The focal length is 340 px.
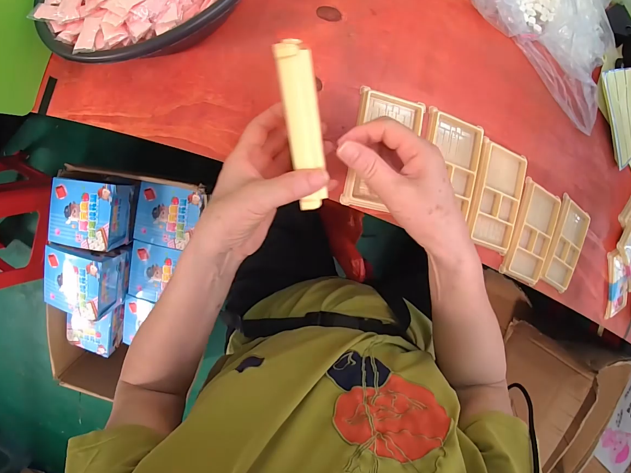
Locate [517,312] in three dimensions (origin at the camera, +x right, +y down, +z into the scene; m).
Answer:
(0.708, 0.245, 0.990)

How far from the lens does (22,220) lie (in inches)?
36.88

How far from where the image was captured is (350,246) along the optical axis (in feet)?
1.710

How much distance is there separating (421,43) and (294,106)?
0.242 metres

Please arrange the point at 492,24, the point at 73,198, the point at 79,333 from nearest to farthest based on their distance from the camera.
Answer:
the point at 492,24 < the point at 73,198 < the point at 79,333

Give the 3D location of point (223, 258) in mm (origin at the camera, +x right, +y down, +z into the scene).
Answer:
(-82, 19, 290)

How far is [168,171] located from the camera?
1.043 metres

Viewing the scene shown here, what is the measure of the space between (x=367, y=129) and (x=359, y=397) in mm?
218

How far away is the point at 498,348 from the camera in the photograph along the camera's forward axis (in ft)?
1.036

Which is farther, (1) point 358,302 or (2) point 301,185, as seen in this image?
(1) point 358,302

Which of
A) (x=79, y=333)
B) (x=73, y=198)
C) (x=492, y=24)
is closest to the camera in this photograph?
(x=492, y=24)

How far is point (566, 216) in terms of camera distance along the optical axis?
406 mm

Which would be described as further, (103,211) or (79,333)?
(79,333)

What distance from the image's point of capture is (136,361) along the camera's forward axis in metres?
0.299

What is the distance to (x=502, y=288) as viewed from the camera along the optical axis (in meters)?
0.970

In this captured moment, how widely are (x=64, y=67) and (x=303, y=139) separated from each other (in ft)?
1.144

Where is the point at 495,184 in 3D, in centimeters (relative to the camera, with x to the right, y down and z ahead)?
(23.4, -7.0, 38.6)

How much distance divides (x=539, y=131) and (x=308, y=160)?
1.200ft

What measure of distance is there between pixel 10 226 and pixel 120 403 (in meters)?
1.191

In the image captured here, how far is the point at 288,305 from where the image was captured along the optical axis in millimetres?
440

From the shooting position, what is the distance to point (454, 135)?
38.1cm

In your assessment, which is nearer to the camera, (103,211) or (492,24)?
(492,24)

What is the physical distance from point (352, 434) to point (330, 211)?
0.399 meters
